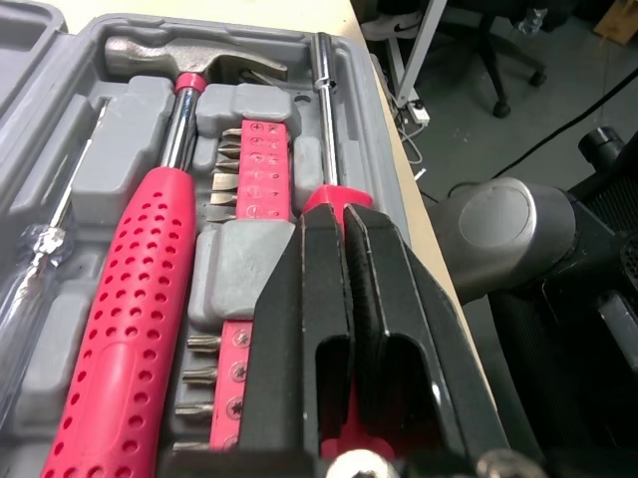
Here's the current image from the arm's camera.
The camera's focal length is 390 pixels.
the spot at column 311, row 156-the spot at column 486, row 253 closer to camera: The spot at column 311, row 156
distance between the spot at column 513, row 269 and the spot at column 486, row 253: 0.023m
the spot at column 107, row 263 vs the spot at column 513, row 269 nearer camera: The spot at column 107, row 263
camera range to the spot at column 72, row 262: 0.111m
the spot at column 62, row 111 range from camera: 0.129m
